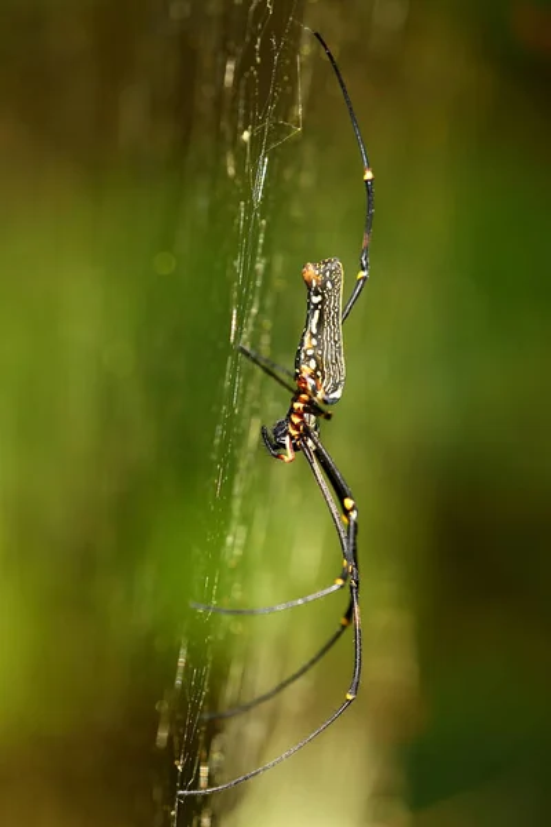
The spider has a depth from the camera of 28.2 centimetres.
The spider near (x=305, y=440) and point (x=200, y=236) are 9.2 centimetres apart.
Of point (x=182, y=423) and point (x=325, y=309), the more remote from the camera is point (x=182, y=423).
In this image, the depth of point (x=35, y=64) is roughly 37.8 centimetres.
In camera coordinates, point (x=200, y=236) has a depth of 35.1 centimetres.
